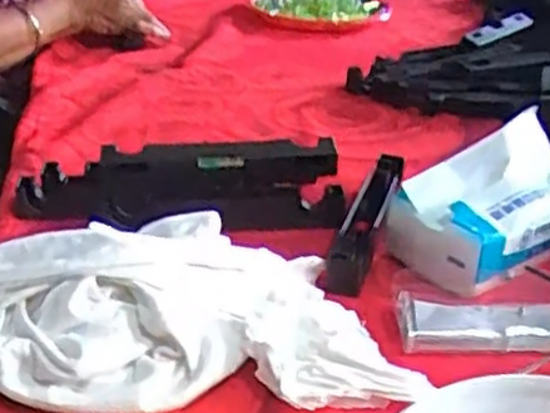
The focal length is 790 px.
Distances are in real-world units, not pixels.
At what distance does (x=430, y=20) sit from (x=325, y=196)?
2.624 ft

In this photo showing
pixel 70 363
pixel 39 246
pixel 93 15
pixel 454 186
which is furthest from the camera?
pixel 93 15

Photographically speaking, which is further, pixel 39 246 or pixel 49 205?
pixel 49 205

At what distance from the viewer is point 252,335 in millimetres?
476

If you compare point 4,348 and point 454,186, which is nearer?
point 4,348

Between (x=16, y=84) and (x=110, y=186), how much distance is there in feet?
1.407

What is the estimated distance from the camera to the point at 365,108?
2.986ft

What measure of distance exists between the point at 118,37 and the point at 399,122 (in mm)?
403

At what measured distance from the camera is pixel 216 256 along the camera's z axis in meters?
0.522

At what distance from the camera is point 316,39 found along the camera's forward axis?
1109mm

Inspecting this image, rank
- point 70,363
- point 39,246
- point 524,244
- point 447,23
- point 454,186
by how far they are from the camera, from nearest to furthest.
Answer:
point 70,363 → point 39,246 → point 524,244 → point 454,186 → point 447,23

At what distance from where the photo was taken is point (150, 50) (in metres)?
1.023

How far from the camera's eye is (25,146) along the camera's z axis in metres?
0.767

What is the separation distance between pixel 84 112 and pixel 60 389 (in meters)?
0.484

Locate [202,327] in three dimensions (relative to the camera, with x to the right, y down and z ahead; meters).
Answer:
(-0.043, 0.071, 0.474)

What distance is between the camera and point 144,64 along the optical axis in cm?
99.8

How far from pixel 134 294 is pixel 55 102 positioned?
0.453 metres

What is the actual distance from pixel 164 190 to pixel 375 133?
29.2 cm

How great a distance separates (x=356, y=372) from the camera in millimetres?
459

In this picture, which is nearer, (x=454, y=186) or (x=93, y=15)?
(x=454, y=186)

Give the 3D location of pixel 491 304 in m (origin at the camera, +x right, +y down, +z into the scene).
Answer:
(0.151, 0.068, 0.552)

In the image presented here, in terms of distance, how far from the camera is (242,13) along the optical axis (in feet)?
4.178

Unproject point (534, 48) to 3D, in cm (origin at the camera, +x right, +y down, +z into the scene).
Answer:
(30.9, -18.8, 94.1)
